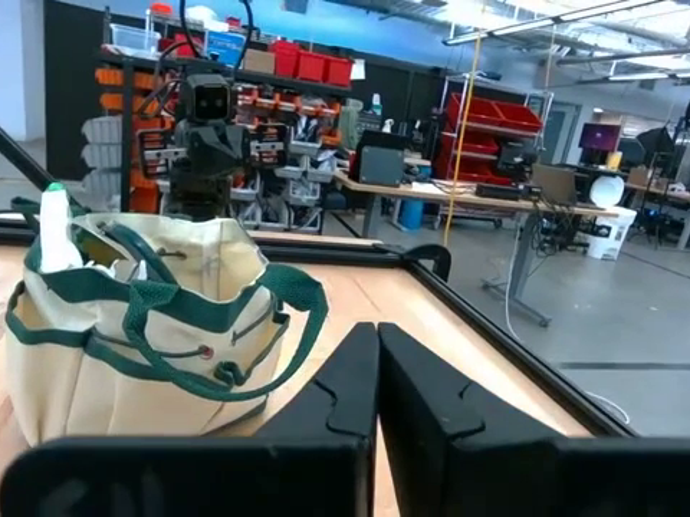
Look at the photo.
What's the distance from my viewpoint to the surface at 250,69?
About 218.8 centimeters.
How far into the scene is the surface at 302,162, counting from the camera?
About 224.1 centimeters.
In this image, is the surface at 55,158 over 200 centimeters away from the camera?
Yes.
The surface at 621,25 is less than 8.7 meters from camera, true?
Yes.
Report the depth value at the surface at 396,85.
About 469.9 centimeters.
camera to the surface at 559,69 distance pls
About 518.1 centimeters.
